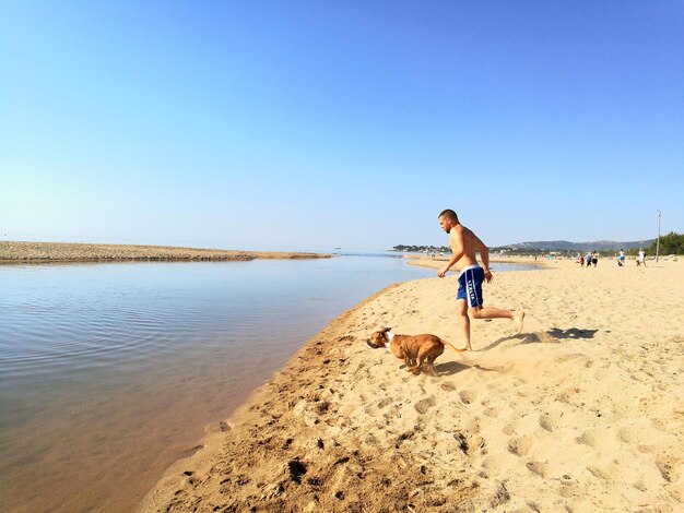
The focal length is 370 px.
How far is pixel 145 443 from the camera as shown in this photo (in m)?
4.18

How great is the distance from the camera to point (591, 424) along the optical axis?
341cm

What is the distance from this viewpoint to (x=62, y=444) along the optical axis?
4.08m

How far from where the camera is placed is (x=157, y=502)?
10.5ft

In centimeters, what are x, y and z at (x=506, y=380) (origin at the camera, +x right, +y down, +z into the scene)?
(204, 154, 464)

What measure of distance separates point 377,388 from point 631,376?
9.64ft

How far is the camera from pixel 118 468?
372cm

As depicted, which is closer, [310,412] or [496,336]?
[310,412]

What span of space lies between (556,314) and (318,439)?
6.43 metres

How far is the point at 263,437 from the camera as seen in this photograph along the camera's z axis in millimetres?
4090

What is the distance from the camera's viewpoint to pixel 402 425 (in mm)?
3902

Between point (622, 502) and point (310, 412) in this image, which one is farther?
point (310, 412)

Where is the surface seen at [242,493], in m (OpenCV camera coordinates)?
(-0.82, 1.95, 3.06)

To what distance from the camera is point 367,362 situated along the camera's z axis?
6.33 meters

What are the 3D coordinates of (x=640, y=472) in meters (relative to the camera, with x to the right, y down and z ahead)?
(2.13, 1.54, 2.66)

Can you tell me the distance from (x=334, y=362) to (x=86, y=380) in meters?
4.01

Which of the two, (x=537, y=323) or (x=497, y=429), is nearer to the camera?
(x=497, y=429)

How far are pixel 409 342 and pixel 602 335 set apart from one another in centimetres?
334

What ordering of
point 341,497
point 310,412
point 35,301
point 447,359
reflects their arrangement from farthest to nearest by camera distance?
point 35,301, point 447,359, point 310,412, point 341,497

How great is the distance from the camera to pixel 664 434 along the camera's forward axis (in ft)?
9.93

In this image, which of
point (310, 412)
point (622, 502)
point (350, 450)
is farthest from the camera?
point (310, 412)

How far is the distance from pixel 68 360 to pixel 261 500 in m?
5.85

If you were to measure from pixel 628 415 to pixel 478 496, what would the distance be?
1.90 meters
